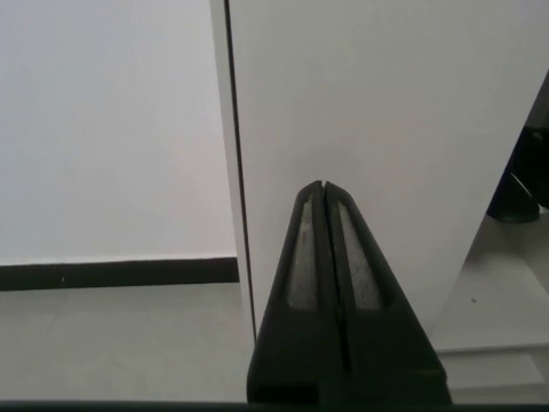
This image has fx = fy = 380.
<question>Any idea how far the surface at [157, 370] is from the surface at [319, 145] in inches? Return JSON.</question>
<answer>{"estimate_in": 23.5}</answer>
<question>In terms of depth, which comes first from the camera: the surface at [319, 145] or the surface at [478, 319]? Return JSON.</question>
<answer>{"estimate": "surface at [319, 145]"}</answer>
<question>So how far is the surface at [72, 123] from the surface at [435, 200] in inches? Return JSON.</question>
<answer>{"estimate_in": 22.3}</answer>
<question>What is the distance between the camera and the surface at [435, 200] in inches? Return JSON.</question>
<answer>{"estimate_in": 14.6}</answer>
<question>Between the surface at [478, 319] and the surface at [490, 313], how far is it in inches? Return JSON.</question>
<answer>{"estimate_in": 1.1}</answer>
